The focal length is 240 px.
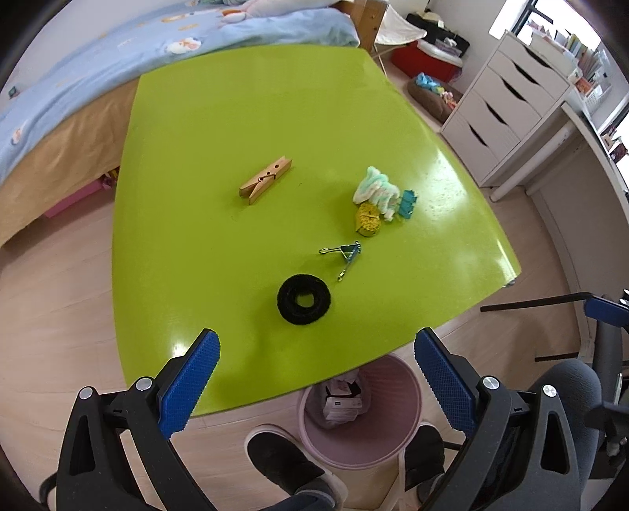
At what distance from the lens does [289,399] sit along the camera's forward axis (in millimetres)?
492

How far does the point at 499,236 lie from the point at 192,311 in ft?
1.19

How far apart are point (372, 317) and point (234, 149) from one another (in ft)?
0.71

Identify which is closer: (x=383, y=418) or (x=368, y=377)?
(x=383, y=418)

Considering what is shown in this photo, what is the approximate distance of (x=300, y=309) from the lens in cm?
16.5

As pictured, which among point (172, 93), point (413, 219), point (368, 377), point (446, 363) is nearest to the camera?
point (446, 363)

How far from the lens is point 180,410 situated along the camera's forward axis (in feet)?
0.22

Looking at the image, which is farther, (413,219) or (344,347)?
(413,219)

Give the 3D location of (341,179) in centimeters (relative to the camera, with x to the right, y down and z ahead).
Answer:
(2.4, -8.8, 23.2)

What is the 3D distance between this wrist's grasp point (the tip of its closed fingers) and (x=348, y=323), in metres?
0.06

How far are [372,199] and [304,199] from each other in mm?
61

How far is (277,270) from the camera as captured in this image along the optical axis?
18.9 cm

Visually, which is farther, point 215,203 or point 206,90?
point 206,90

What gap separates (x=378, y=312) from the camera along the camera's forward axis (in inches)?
7.48

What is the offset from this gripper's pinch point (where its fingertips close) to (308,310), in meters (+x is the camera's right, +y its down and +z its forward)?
(-0.006, -0.005, 0.033)

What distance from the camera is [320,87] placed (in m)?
0.30

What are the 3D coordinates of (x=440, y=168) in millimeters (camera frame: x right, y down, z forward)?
(165, -132, 275)

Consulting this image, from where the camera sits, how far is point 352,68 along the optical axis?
1.132 ft

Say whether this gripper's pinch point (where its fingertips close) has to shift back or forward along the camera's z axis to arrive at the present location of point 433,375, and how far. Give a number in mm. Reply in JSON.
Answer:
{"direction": "back", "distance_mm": 43}

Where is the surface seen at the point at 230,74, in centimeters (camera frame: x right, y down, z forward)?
(-14.1, -31.4, 28.4)

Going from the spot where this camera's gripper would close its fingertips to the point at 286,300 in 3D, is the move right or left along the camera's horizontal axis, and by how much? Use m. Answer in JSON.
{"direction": "left", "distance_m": 0.021}

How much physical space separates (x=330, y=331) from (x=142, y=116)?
381mm

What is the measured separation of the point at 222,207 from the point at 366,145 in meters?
0.18

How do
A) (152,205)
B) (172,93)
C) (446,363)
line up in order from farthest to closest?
1. (172,93)
2. (152,205)
3. (446,363)

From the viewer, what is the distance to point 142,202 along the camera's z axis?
0.19 metres

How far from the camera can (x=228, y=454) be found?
417mm

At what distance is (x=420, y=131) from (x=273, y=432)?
0.64 meters
